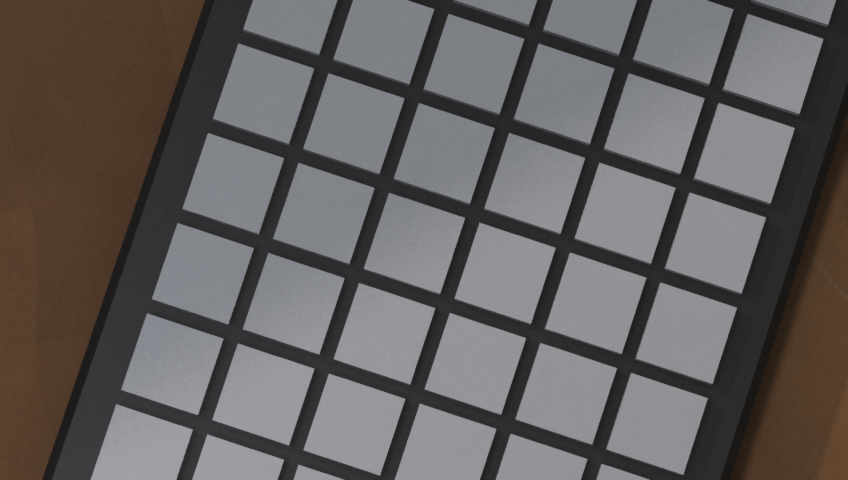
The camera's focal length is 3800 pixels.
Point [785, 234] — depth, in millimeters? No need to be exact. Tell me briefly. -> Point [785, 234] appears at a camera distance of 761 mm.
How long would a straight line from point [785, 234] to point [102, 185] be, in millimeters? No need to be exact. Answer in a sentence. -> The direct distance between point [785, 234] and point [102, 185] works out to 139 mm.
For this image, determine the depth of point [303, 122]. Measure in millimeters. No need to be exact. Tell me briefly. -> The depth at point [303, 122] is 760 mm.
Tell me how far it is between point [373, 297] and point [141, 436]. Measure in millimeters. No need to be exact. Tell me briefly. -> The Euclidean distance from point [373, 297] to point [141, 436] measures 54 mm.
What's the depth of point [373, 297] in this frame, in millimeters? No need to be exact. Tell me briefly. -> The distance between the lens and point [373, 297] is 754 mm.
